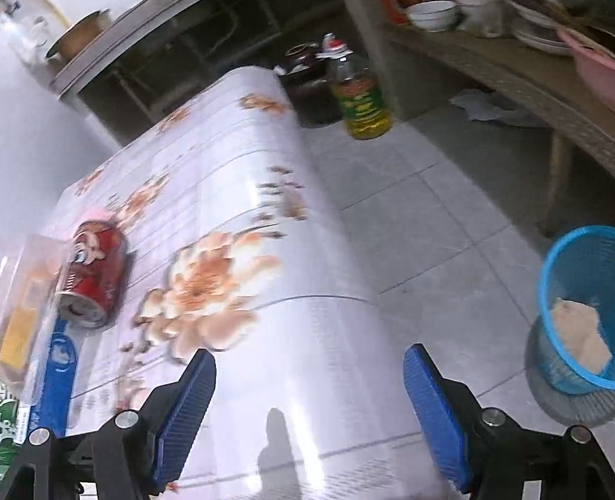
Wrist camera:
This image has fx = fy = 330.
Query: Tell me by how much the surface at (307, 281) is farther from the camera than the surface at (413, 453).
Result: Just about 0.070 m.
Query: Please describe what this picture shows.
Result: The picture shows a robot gripper's view of a table with a glossy floral covering and several items along its left side, in a room with a grey tiled floor and household goods in the background.
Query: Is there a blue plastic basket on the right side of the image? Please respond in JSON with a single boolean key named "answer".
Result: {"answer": true}
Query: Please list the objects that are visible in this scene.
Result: Visible are a floral-covered table, a red can, a clear plastic container, a blue box, a bottle of yellow liquid, a blue basket, a wooden shelf with bowls, and two gripper fingers.
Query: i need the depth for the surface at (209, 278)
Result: Looks like 0.238 m.
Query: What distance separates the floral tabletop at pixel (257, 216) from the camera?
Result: Roughly 0.261 m from the viewpoint.
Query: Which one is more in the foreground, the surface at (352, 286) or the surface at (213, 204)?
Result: The surface at (352, 286) is closer.
